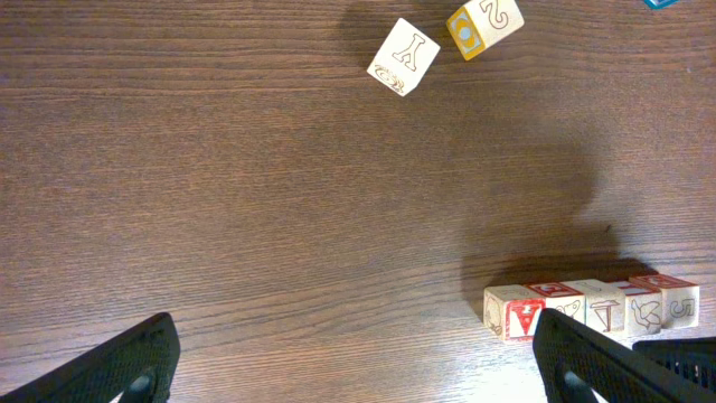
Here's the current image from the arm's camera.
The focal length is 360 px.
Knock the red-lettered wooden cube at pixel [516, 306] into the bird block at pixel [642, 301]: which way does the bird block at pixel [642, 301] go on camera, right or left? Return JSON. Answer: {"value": "right"}
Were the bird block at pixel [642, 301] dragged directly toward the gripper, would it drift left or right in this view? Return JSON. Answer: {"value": "left"}
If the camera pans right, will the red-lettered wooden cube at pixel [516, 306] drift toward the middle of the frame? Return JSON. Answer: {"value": "yes"}
